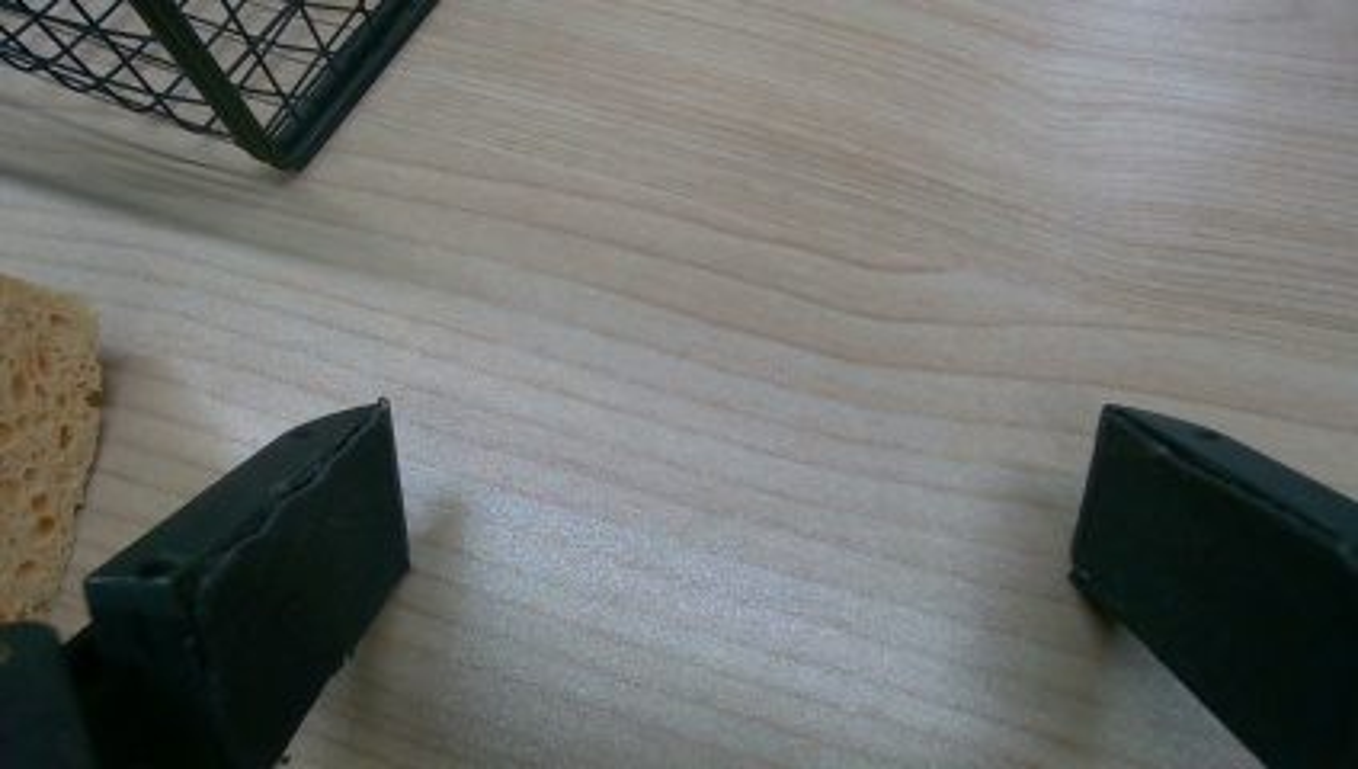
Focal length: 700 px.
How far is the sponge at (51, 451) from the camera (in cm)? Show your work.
True size ≈ 4.3 cm
Edge pixels: (51, 289), (51, 607)
Size in pixels = 607 - 289 = 318 px
Distance = focal length × true size / size in pixels = 700 × 4.3 / 318 = 9.5 cm
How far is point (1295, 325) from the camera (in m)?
0.11
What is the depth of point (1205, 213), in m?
0.12
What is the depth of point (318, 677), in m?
0.07
